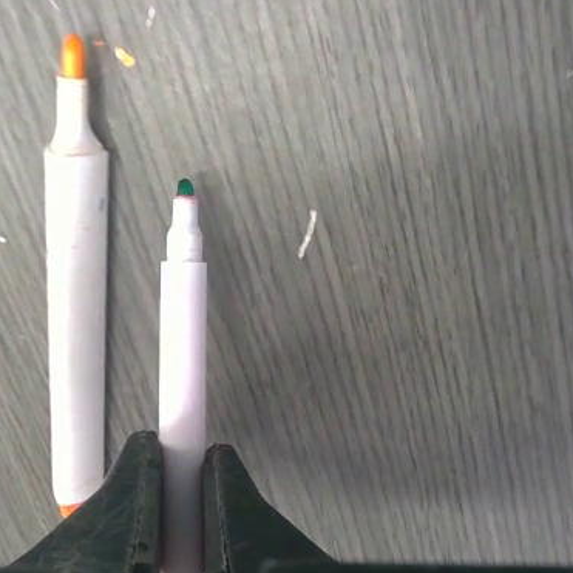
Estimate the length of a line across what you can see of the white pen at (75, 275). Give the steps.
Actual span ≈ 1.3 cm
Opposite edges: (47, 275), (105, 275)
Span in pixels = 105 - 47 = 58 px
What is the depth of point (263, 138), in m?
0.124
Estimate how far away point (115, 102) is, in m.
0.130
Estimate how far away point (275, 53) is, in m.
0.117
